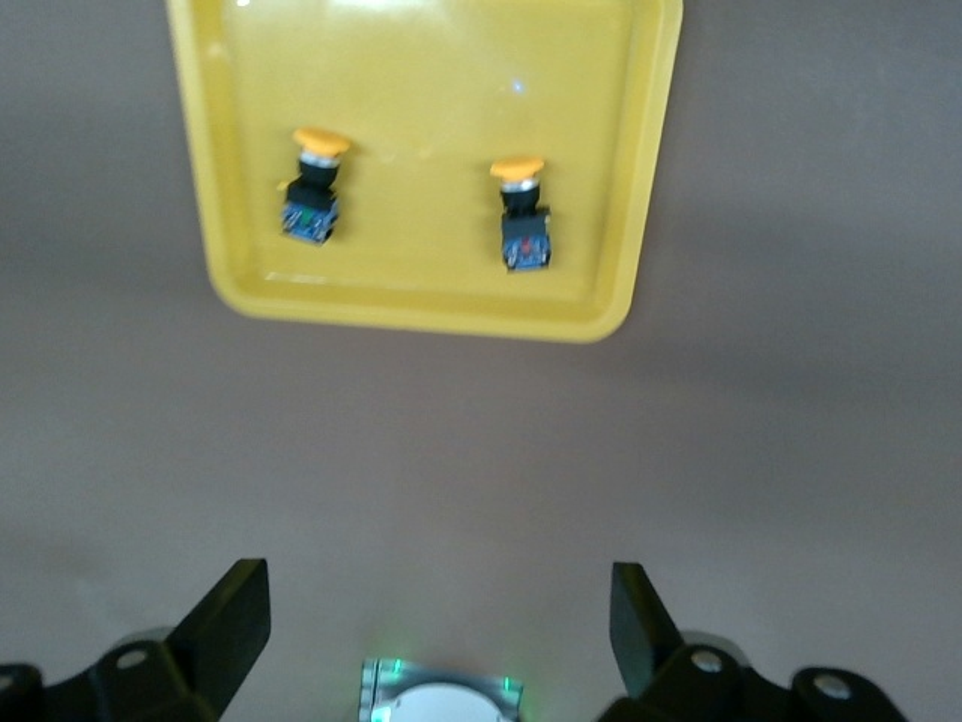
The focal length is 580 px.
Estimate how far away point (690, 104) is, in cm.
40.9
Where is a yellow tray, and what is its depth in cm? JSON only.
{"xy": [421, 309], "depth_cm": 47.3}
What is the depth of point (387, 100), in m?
0.422
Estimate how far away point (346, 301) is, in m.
0.474
